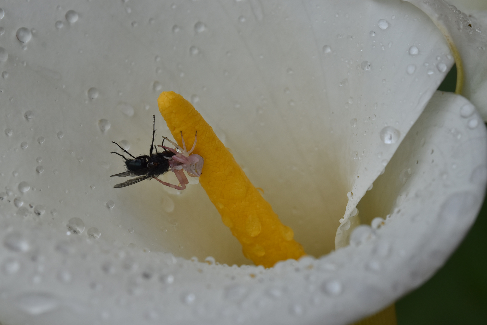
For my lab report, what is the width of the pink crab spider?
Answer:
0.008 m
I'm trying to tell which is farther from the camera, the pink crab spider or the large water droplet seen at (36,303).
A: the pink crab spider
B: the large water droplet
Answer:
A: the pink crab spider
What's the length of the vector from the pink crab spider seen at (183,163) to the large water droplet seen at (36,303)?
A: 0.048 m
B: 0.106 m
C: 0.022 m
Answer:
A: 0.048 m
Work out how long the pink crab spider is.
Answer:
0.012 m
